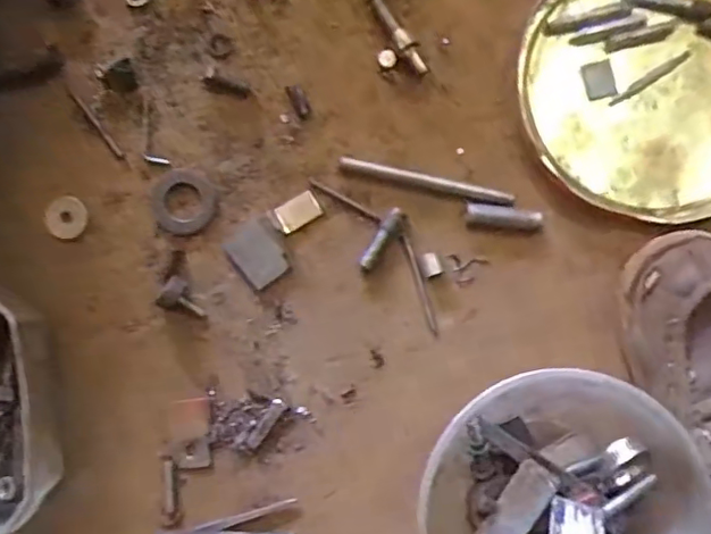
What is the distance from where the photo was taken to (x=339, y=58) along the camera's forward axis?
0.446 meters

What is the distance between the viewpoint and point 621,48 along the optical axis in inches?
17.12

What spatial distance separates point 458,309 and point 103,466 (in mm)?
304

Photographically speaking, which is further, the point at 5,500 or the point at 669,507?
the point at 5,500

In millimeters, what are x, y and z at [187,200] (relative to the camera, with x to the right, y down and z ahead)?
(-118, -47, 446)

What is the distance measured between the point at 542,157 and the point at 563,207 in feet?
0.122

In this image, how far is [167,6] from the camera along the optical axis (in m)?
0.440

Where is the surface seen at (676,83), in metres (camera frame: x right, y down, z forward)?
(0.222, -0.127, 0.437)

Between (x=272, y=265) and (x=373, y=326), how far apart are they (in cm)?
8.4

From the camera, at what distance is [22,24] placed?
1.392 ft

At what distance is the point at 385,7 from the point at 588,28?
0.140m

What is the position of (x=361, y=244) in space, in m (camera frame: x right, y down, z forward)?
(0.004, -0.016, 0.449)

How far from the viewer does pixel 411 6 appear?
44.1 cm

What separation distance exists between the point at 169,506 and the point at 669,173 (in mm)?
417

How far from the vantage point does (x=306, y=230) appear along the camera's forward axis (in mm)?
447

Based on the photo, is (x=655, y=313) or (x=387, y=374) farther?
(x=387, y=374)

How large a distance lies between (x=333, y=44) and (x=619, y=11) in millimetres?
197

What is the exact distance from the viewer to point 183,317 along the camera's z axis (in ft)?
1.451

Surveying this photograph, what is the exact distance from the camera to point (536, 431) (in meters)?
0.426

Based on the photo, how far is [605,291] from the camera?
17.01 inches
